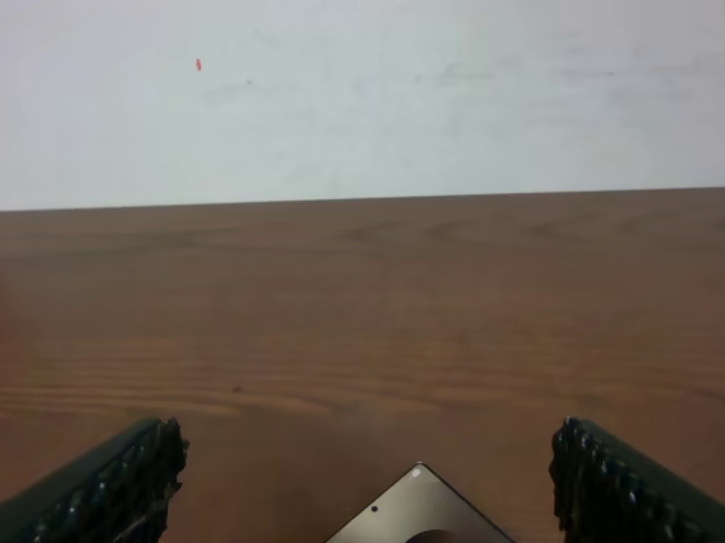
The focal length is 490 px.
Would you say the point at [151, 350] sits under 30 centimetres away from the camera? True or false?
False
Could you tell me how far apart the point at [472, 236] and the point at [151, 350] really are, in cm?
Around 32.4 centimetres
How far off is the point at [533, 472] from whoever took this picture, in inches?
Around 10.7 inches
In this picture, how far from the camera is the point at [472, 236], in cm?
Around 51.5 centimetres
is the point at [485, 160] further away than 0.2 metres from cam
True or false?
True
